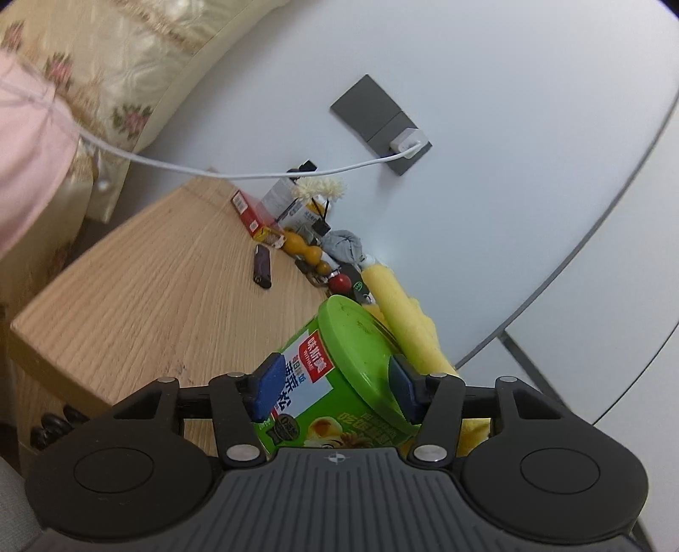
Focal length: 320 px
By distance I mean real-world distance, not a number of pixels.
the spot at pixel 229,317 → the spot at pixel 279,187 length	30.4 centimetres
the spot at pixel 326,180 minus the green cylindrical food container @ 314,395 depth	26.3 centimetres
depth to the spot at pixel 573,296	59.8 centimetres
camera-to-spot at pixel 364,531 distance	3.9 centimetres
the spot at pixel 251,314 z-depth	25.9 centimetres
